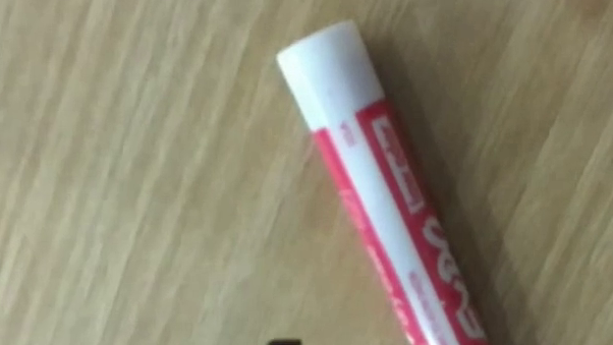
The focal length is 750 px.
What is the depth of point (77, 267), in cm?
19.5
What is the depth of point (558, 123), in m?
0.17
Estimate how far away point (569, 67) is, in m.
0.17
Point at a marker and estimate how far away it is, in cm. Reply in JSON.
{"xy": [326, 64], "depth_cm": 15.7}
